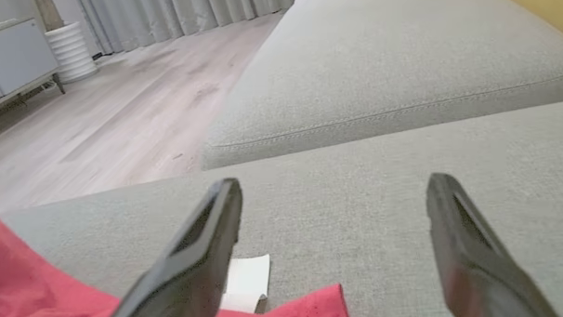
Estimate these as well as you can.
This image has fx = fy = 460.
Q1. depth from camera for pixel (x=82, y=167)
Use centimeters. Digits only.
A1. 172.3

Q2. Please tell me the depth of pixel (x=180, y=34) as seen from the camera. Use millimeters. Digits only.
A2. 3866

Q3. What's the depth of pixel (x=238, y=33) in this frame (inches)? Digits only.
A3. 128.9

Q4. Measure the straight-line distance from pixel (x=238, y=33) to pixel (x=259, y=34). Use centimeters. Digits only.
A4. 32.9

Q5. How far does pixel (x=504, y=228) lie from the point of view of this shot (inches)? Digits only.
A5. 9.6

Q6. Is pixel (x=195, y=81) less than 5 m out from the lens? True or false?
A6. True

